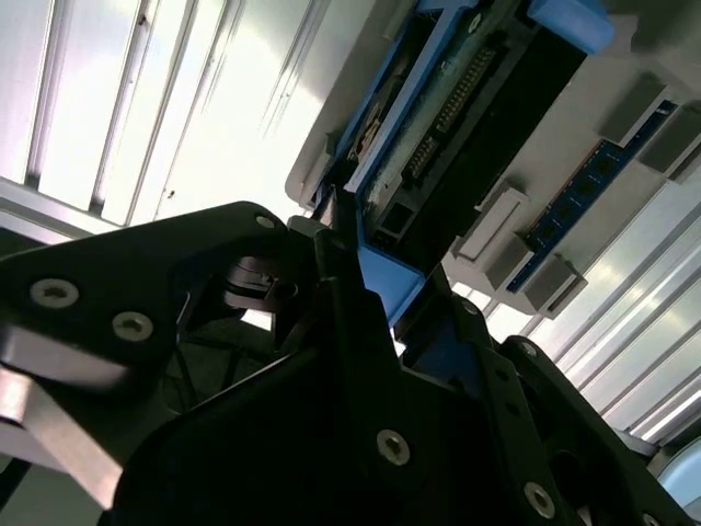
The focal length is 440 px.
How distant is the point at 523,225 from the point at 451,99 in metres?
0.200

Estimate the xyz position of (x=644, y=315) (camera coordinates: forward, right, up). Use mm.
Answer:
(332, 228, -42)

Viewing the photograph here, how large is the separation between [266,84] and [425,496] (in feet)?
0.774

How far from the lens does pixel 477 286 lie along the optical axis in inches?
12.13

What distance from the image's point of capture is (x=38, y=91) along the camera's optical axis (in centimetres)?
24.6

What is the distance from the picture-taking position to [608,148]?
0.251 m

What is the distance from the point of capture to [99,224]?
28.5 cm

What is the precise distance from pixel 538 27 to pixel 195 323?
9.9cm

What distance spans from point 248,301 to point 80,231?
0.241 meters

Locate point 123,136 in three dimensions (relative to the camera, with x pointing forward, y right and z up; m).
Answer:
(0.261, -0.136, 0.075)

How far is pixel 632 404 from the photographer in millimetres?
378

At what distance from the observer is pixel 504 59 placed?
0.097m

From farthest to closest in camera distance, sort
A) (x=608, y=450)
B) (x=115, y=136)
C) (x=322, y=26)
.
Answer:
(x=115, y=136) → (x=322, y=26) → (x=608, y=450)

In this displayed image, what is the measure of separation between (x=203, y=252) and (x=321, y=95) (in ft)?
0.623

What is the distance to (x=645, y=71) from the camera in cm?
23.9

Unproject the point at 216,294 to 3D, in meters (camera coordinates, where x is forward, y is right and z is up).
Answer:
(0.103, -0.031, -0.008)

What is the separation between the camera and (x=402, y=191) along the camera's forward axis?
4.57 inches

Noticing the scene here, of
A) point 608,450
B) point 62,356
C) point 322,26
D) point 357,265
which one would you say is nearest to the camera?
point 62,356

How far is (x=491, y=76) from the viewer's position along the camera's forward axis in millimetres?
100

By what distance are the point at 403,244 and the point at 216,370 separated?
1.258 metres

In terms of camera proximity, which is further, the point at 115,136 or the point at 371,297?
the point at 115,136

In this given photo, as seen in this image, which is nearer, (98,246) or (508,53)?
(98,246)

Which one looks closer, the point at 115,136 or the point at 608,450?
the point at 608,450
